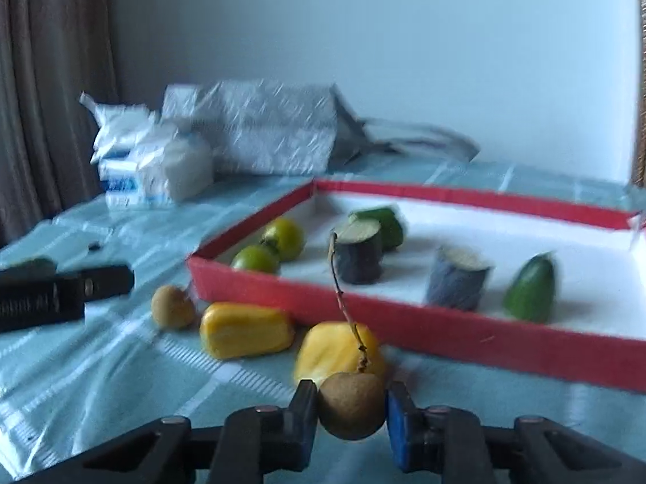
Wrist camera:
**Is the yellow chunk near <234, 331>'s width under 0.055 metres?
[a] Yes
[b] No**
a

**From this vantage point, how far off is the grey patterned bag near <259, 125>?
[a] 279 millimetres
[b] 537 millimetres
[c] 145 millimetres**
b

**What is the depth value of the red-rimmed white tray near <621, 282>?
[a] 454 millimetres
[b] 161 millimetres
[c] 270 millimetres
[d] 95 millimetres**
c

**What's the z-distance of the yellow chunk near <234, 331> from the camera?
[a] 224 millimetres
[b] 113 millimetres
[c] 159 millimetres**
a

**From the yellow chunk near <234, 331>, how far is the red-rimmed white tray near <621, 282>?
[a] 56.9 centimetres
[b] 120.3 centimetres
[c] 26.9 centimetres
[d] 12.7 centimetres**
c

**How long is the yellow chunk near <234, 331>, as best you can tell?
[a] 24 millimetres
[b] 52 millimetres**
b

